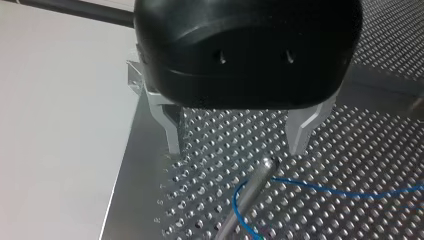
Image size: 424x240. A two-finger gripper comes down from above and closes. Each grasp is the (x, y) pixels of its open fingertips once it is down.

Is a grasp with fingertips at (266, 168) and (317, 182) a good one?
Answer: No

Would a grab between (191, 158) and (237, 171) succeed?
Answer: No

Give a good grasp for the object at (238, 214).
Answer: [[232, 180], [278, 190]]

